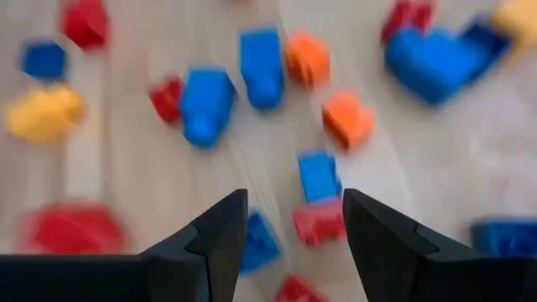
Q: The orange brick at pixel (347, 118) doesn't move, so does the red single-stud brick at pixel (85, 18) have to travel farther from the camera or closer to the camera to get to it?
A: closer
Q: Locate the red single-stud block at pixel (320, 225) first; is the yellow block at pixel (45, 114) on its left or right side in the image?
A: left
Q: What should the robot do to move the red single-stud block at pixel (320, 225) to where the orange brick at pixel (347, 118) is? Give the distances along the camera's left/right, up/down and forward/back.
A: 0.022 m to the right / 0.066 m up / 0.018 m forward
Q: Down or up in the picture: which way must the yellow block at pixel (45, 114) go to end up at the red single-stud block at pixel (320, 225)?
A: down
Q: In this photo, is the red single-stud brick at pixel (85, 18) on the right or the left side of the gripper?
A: left
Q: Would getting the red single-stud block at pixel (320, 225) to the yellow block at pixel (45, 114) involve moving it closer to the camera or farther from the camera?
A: farther
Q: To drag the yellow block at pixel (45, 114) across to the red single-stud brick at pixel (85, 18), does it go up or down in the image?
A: up
